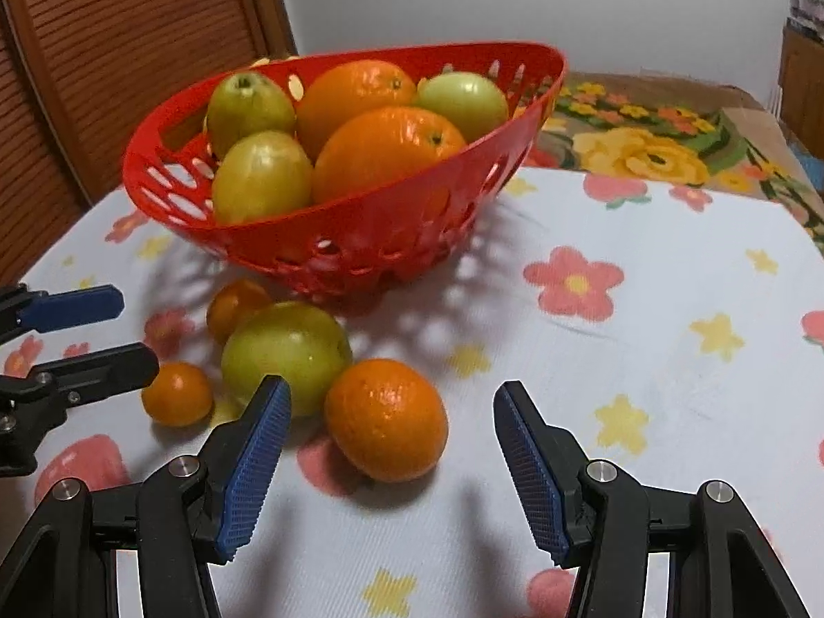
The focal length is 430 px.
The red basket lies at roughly 15.7 centimetres from the camera.
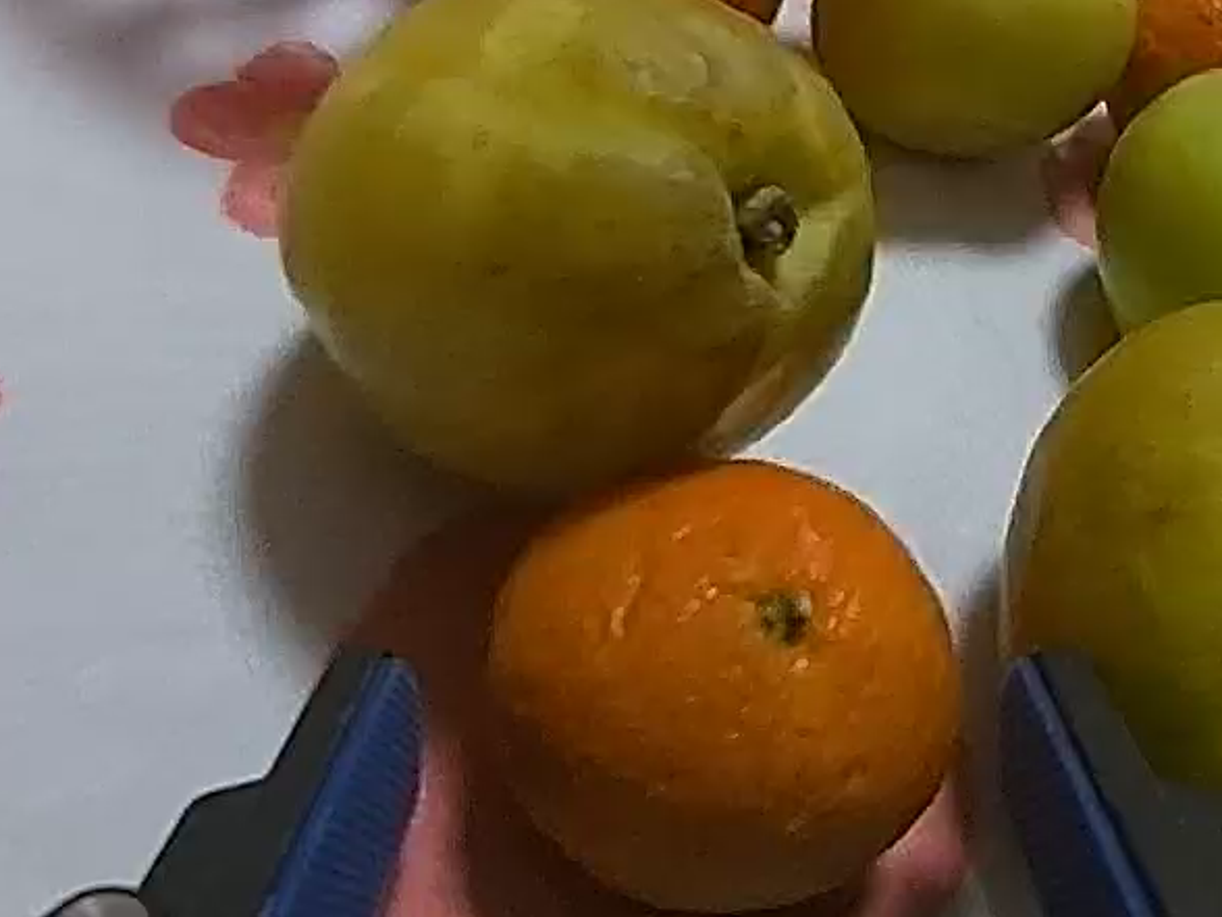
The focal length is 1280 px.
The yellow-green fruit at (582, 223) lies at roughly 11.2 centimetres from the camera.
